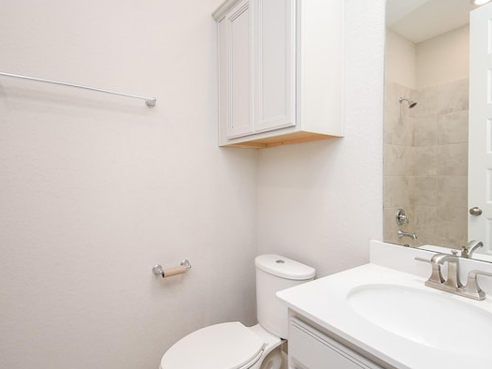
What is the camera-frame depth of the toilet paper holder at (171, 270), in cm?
145.0
